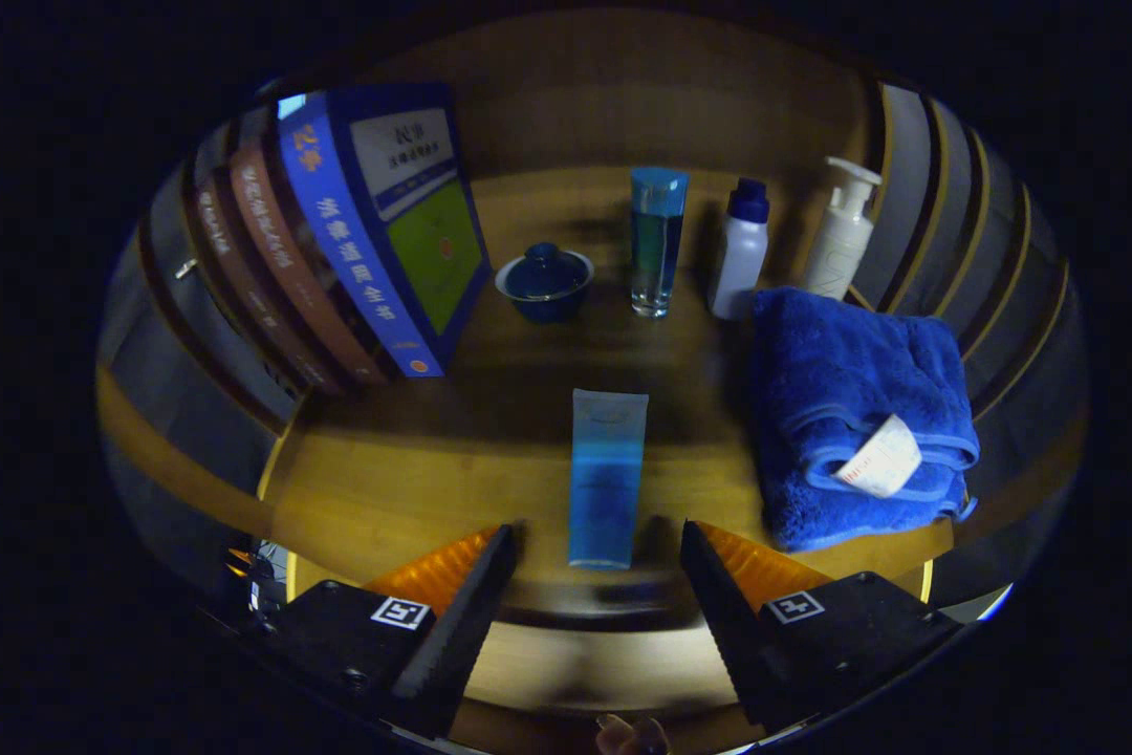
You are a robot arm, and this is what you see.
1. would the light blue tube be more than 0.7 in across
Yes.
2. Please report the distance between the lens and the blue towel at (853, 365).
5.5 in.
3. Estimate depth: the light blue tube.
8.2 in.
4. Find the real distance, not the image one, between the light blue tube at (606, 412) and the blue towel at (853, 365).
5.8 in.
